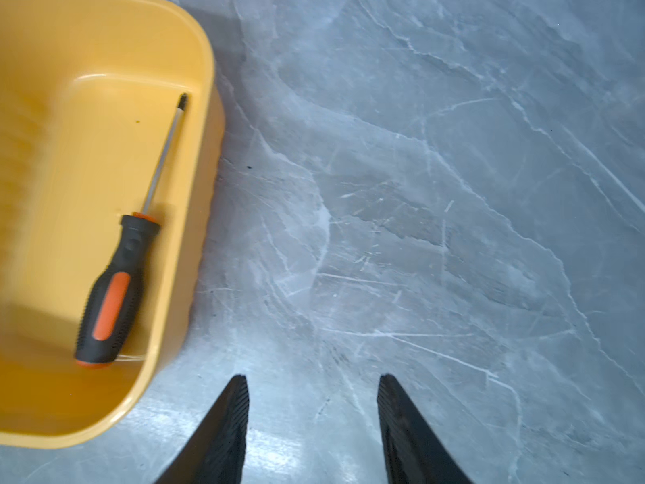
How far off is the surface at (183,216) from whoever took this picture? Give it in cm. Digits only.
15.2
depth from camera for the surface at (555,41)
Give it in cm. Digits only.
25.4
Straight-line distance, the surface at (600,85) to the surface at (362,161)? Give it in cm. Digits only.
23.5
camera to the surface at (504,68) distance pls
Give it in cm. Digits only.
24.7
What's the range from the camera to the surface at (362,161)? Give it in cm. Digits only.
22.9
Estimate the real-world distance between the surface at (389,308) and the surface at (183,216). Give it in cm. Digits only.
15.7
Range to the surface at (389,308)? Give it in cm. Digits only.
21.4
